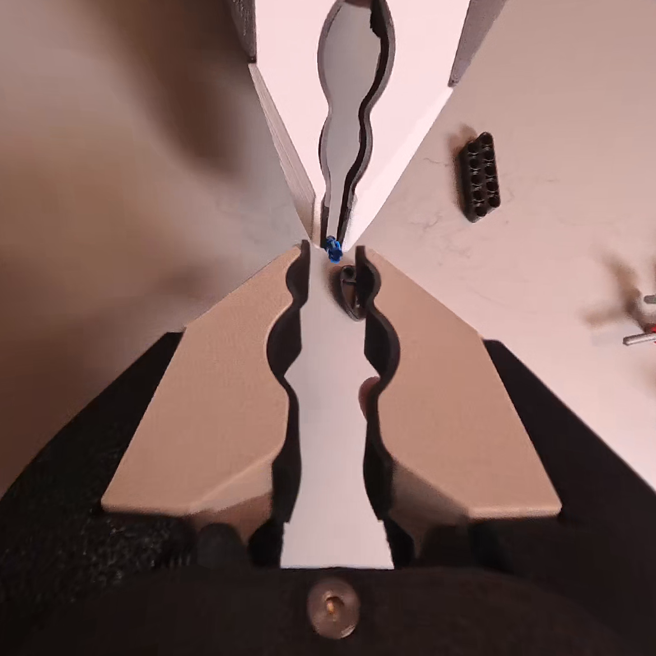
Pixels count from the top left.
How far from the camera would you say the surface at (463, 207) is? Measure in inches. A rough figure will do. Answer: 9 in
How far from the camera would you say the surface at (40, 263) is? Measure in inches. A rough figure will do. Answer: 7 in
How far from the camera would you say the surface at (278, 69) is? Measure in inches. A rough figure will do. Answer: 5 in
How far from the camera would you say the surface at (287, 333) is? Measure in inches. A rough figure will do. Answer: 4 in
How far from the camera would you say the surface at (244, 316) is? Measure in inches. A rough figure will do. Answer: 4 in
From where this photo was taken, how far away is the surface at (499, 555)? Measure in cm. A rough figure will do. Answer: 6 cm
